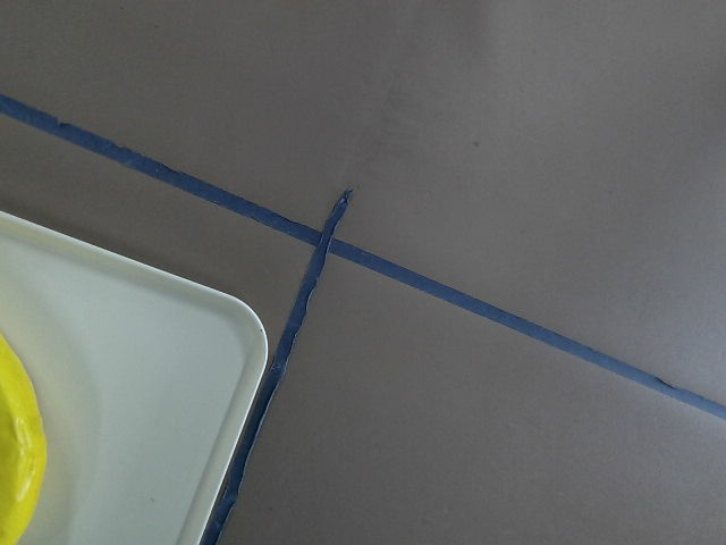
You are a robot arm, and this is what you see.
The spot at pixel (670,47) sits 45.1 cm from the camera.
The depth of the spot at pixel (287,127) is 34.1 cm.
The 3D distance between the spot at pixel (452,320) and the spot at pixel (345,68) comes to 18.7 cm.
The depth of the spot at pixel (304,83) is 34.6 cm.
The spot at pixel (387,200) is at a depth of 35.9 cm.
